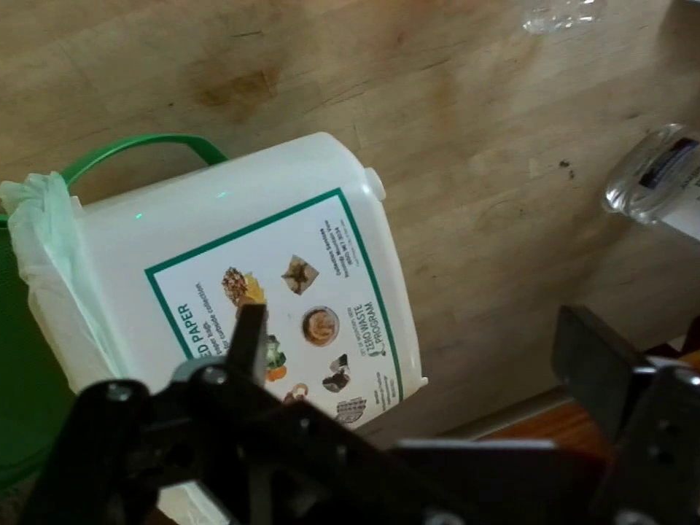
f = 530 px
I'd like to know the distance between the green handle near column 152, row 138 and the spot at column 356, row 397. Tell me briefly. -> roughly 9.1 inches
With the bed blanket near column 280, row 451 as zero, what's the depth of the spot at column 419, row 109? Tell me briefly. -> I can't tell, because I don't see any bed blanket.
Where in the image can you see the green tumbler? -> This image doesn't seem to have a green tumbler in it.
